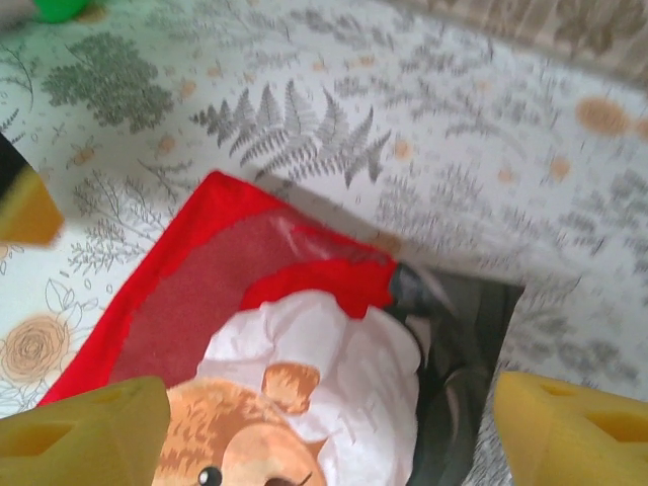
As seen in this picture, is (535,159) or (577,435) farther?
(535,159)

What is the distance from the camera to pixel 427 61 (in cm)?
33.8

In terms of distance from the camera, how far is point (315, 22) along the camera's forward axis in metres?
0.359

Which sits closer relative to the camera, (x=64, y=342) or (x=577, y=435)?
(x=577, y=435)

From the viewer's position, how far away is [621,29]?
32.6cm

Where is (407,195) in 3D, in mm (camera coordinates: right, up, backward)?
(58, 33, -283)

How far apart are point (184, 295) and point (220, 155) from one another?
13.2 cm

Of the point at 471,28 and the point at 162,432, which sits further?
the point at 471,28

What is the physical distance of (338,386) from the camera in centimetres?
18.3

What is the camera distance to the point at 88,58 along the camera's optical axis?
34.4 cm

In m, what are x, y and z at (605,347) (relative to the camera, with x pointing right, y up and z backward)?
(0.169, -0.064, -0.237)

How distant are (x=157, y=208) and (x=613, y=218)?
32.1cm

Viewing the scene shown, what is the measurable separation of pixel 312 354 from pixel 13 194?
0.474 ft

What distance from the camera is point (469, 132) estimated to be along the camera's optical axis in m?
0.306

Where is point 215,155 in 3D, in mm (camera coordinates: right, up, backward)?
(-85, 66, -299)

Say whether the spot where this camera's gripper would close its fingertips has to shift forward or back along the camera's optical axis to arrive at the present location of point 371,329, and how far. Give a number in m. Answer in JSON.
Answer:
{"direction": "forward", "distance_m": 0.098}

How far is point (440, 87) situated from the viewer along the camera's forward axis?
325mm

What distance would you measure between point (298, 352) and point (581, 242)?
0.208 m

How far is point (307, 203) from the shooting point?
28.1 cm

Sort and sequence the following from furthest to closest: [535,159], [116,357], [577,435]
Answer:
1. [535,159]
2. [116,357]
3. [577,435]

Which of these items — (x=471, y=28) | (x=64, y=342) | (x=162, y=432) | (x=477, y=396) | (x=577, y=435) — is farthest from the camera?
(x=471, y=28)

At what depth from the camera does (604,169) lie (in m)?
0.290

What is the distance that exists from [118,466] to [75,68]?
37.4 cm

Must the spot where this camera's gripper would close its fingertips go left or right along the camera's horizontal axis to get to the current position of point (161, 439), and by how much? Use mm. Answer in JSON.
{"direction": "left", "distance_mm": 40}

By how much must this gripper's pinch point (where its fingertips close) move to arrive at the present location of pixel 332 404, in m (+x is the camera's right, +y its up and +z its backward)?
(0.001, -0.038, -0.087)

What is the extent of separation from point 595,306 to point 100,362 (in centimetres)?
28.6

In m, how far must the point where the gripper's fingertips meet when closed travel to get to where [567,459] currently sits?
0.048
